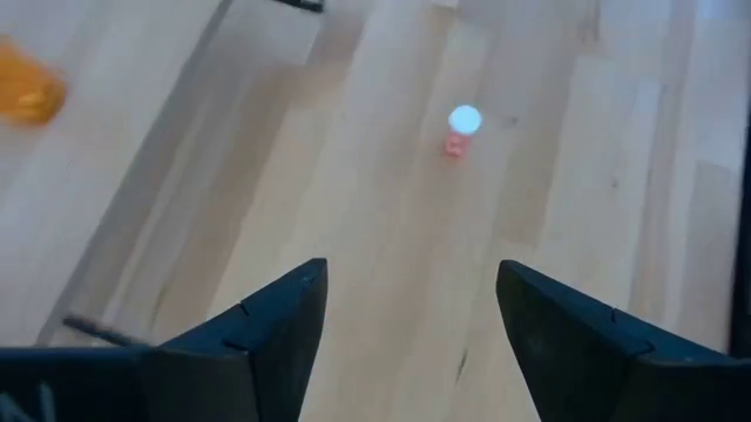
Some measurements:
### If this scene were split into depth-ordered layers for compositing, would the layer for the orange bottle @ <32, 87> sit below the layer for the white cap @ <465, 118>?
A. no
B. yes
A.

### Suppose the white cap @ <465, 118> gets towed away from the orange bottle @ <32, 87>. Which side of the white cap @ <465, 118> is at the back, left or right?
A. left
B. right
A.

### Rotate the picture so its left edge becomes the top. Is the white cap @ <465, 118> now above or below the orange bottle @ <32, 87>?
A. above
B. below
B.

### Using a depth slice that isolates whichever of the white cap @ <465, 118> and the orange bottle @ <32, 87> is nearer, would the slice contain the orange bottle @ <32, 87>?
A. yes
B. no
A.

